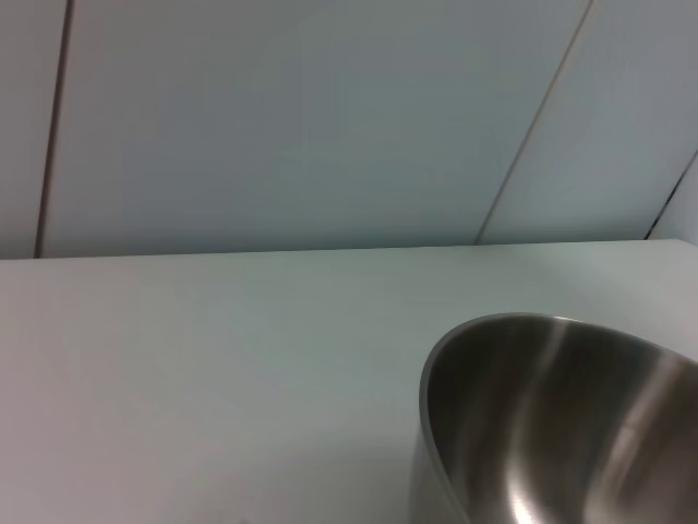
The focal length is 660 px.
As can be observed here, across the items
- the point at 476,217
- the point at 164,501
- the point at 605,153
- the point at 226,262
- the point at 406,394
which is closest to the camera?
the point at 164,501

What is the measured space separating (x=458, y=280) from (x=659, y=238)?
49.2 centimetres

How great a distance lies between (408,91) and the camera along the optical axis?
1.562 ft

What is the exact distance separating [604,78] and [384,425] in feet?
1.413

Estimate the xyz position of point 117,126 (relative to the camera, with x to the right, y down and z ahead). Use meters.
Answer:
(-0.124, -0.077, 0.370)

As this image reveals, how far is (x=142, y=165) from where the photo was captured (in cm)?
39.2

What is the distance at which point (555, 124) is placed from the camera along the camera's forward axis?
2.006ft

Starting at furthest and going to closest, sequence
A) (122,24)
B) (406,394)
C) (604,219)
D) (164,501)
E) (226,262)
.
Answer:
(604,219) → (226,262) → (406,394) → (122,24) → (164,501)

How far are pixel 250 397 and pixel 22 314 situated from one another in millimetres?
122

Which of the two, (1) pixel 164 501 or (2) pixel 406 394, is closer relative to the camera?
(1) pixel 164 501

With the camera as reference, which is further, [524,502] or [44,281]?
[44,281]

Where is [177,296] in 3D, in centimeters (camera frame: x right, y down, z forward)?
(-9.7, 1.9, 39.4)

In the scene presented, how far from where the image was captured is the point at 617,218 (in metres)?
0.819

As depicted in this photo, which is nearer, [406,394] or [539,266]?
[406,394]

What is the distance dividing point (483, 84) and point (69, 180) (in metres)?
0.315

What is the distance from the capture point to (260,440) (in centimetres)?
31.3

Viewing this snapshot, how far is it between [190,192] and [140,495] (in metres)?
0.207

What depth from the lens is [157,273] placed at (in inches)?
16.08

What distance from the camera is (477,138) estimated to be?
55.2 centimetres

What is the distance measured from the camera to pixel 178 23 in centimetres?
35.6

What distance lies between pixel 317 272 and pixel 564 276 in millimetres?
272

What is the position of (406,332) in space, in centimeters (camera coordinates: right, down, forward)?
(4.3, 4.5, 44.3)

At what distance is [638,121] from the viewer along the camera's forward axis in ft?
2.318
